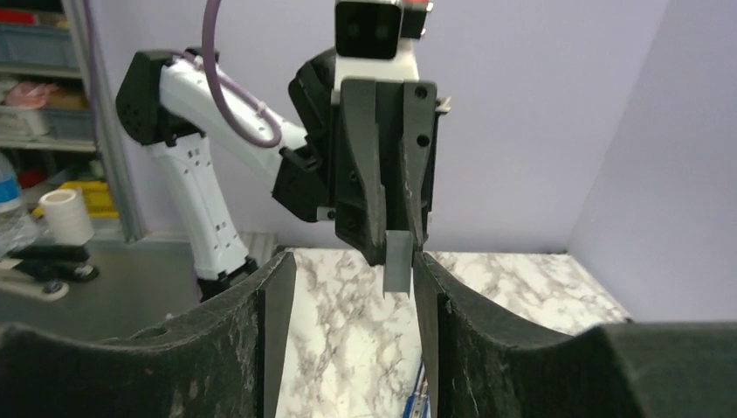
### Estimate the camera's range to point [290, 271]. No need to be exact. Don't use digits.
Fourteen centimetres.

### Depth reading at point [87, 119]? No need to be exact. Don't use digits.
Two hundred one centimetres.

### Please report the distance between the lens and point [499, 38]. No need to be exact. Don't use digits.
Seventy-one centimetres.

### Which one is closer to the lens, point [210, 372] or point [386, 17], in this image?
Point [210, 372].

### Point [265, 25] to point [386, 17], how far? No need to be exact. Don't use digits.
Fifty centimetres.

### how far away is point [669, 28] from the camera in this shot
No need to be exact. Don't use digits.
Seventy-one centimetres.

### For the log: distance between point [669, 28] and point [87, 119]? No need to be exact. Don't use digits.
Two hundred forty-five centimetres.

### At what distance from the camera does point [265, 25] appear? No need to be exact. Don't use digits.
Sixty-six centimetres.

